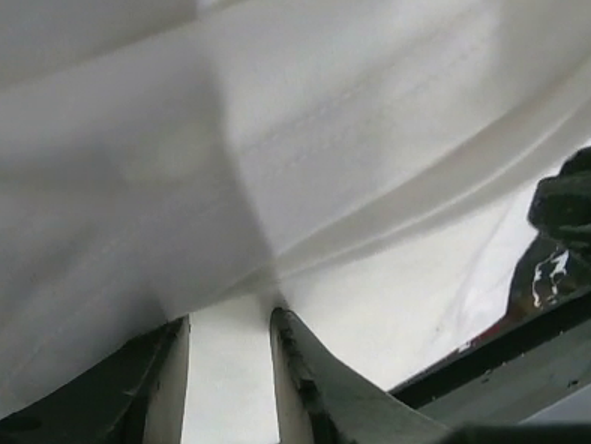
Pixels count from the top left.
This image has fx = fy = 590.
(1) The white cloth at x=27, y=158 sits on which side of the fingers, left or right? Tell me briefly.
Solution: Left!
